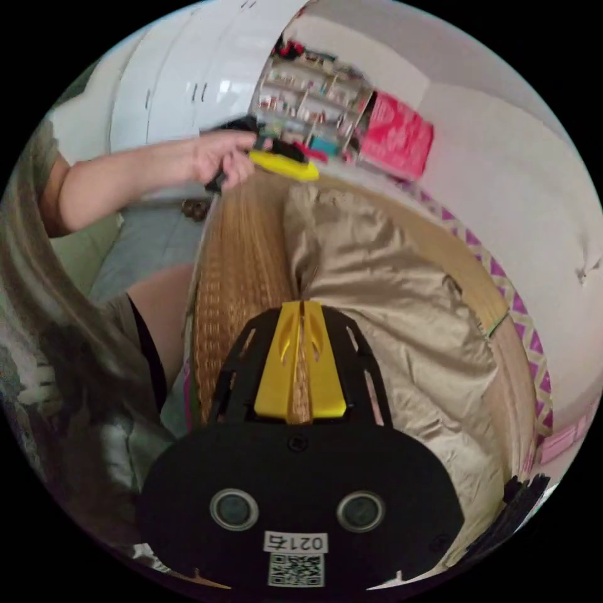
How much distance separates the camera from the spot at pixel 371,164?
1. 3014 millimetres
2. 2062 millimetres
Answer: 2
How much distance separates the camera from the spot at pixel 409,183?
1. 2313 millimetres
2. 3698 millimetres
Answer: 1
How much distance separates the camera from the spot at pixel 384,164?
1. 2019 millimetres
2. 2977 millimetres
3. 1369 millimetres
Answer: 1
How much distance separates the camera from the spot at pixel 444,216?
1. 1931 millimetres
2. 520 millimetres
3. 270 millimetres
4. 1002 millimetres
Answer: 1
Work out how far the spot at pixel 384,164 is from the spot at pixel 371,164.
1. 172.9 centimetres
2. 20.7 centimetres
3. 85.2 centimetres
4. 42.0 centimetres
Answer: 2
